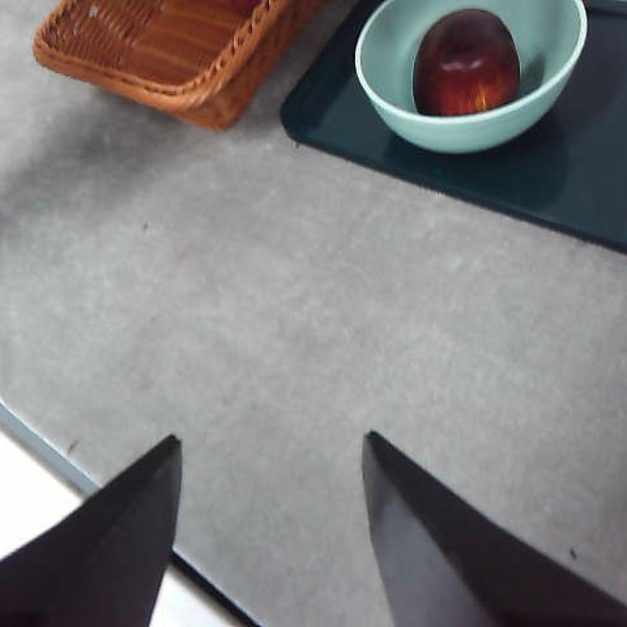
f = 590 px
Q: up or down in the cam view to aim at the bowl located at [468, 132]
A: up
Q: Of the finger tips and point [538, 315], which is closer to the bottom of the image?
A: the finger tips
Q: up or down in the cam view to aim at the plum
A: up
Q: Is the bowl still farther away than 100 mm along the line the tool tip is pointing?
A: yes
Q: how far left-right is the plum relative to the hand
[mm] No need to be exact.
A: right: 105 mm
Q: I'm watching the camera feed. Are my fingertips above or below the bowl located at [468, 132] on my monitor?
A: below
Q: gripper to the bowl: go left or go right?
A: right
